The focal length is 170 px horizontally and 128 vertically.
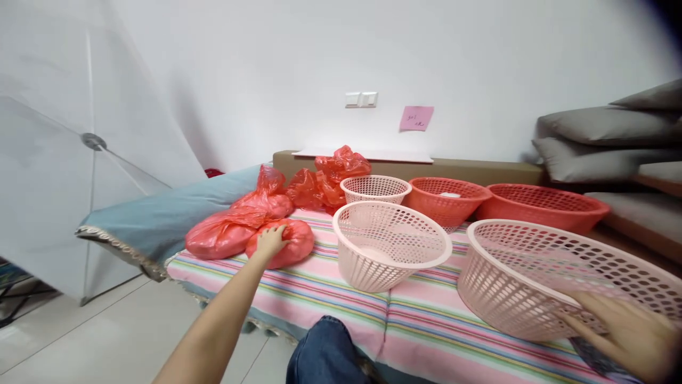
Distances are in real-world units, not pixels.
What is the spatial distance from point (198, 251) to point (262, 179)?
0.450 meters

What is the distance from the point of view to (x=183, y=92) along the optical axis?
120.6 centimetres

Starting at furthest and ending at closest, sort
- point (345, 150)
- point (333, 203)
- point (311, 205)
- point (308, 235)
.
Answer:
point (311, 205), point (345, 150), point (333, 203), point (308, 235)

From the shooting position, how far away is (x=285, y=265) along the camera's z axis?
0.570 m

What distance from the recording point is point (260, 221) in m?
0.672

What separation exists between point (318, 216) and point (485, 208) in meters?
0.731

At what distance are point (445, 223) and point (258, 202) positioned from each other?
2.756 ft

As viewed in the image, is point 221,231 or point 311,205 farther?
point 311,205

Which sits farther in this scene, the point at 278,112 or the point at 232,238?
the point at 278,112

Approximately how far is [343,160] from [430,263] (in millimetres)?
612

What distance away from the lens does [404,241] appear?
0.573 metres

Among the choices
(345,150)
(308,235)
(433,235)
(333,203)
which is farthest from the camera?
(345,150)

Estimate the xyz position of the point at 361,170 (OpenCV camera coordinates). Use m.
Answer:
(0.129, -0.143, 0.809)

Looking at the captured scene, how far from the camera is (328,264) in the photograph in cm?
60.0

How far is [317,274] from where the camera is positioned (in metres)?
0.562

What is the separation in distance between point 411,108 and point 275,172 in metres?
0.820

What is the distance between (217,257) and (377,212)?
0.605 metres

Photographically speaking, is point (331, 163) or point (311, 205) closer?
point (331, 163)

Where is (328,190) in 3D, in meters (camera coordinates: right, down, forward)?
(-0.022, -0.015, 0.677)

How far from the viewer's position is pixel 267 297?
1.639ft

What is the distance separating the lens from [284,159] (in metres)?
1.088

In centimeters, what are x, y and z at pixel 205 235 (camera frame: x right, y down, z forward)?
(-44.8, 19.7, 59.1)

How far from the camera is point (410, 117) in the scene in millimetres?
887
